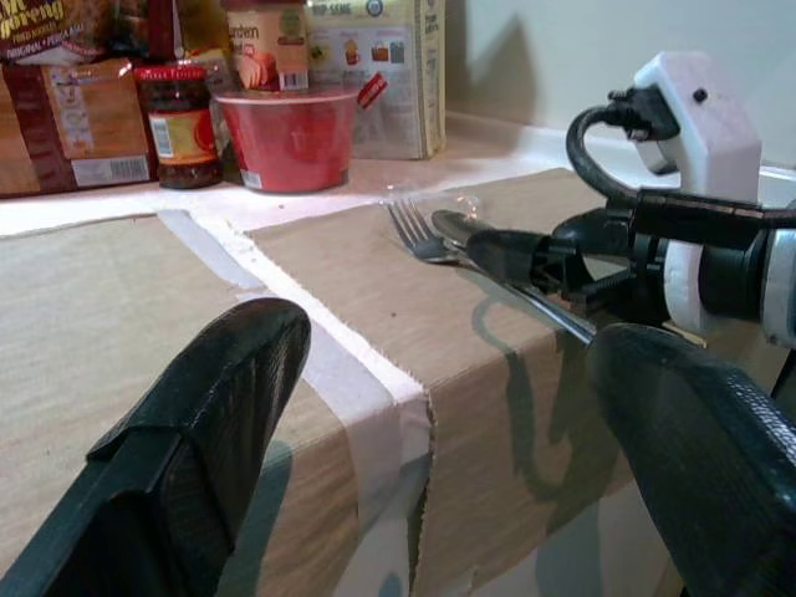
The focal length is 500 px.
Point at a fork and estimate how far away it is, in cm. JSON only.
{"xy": [427, 245], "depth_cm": 33.2}
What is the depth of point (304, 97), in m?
0.431
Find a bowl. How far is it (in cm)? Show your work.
Position in the image: (291, 136)
Edges: (232, 142), (350, 140)
Size in pixels = sqrt((350 - 232)^2 + (142 - 140)^2) = 118 px
Real size: about 10.8 cm
Distance from the camera = focal length * real size / size in pixels = 500 * 10.8 / 118 = 45.8 cm
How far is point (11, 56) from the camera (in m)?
0.428
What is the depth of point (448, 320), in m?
0.258
